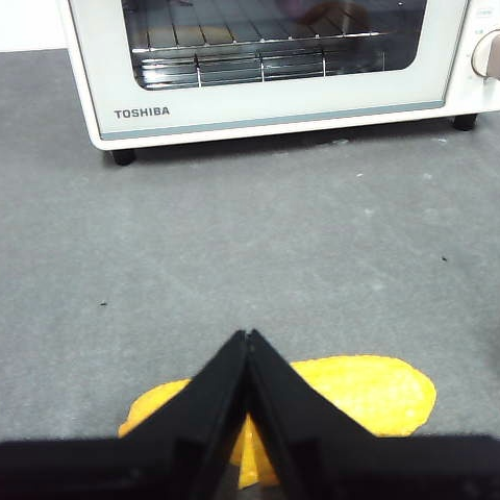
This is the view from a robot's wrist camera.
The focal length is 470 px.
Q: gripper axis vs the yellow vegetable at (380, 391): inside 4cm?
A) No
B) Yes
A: A)
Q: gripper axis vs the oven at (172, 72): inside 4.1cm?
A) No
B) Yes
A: A)
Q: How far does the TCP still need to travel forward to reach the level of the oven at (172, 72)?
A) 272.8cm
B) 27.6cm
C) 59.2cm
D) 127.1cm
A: B)
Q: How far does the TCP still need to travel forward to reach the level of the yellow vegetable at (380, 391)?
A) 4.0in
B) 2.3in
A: B)
